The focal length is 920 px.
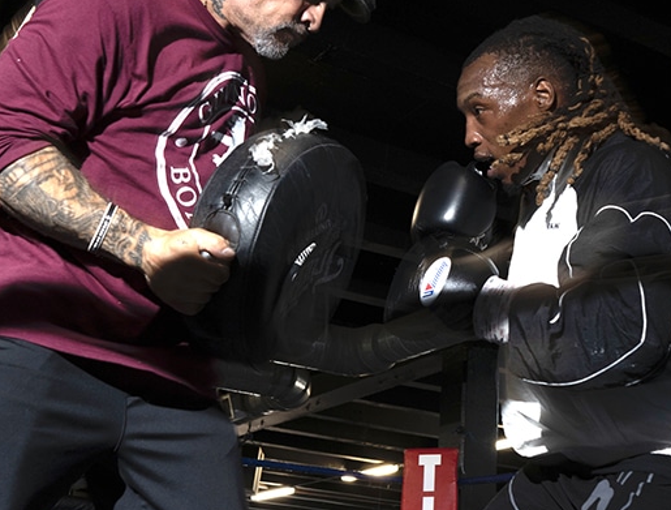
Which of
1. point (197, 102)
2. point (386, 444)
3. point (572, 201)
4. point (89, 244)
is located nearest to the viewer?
point (89, 244)

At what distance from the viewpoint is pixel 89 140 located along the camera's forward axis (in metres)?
1.23

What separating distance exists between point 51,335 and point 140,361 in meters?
0.11

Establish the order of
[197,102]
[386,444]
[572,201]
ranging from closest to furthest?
[197,102], [572,201], [386,444]

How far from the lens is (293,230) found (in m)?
1.20

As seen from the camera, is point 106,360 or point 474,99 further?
point 474,99

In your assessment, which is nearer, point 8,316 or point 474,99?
point 8,316

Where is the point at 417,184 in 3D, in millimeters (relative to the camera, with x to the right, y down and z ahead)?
(406, -348, 4510)

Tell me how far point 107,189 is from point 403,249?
4044 millimetres

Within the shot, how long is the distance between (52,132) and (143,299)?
235mm

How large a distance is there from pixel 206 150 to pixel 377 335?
449cm

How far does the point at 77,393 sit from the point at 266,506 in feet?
48.5

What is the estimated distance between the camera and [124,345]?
1171mm

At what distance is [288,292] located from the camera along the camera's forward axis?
4.12 feet

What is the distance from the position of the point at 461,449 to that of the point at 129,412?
15.5 feet

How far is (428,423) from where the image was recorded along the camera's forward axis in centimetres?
966

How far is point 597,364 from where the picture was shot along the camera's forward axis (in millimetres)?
1345

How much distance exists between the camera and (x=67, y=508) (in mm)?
4158

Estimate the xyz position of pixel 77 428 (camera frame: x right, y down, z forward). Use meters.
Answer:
(-0.31, 0.21, 1.12)

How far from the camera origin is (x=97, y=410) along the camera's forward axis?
114cm

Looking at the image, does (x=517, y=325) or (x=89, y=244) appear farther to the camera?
(x=517, y=325)

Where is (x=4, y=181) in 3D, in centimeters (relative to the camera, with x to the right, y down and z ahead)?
(-38, -8, 108)

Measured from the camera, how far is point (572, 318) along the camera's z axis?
139 centimetres
